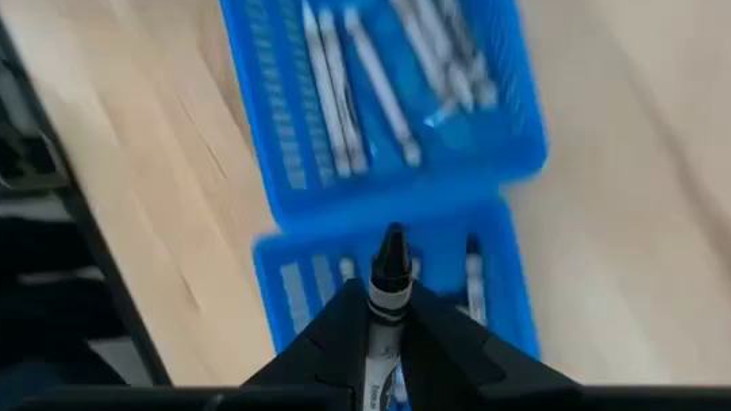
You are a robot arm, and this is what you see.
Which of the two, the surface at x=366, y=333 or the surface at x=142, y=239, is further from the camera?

the surface at x=142, y=239

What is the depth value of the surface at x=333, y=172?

about 230 mm

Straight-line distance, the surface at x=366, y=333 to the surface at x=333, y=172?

about 153 mm

